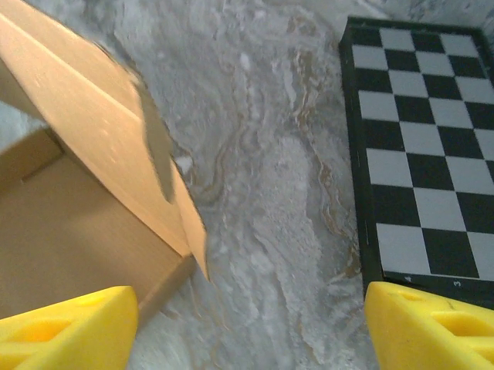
Question: The cardboard at x=98, y=212 is the destination. Which way should the checkered board at x=419, y=90 be pushed: left or right?
Answer: left

Question: Would 200 millimetres of travel straight ahead put the fingertips short of the checkered board at x=419, y=90?
Answer: Yes.

Question: Regarding the picture, is the cardboard at x=98, y=212 down or up from the checkered board at x=419, y=90?
Answer: down

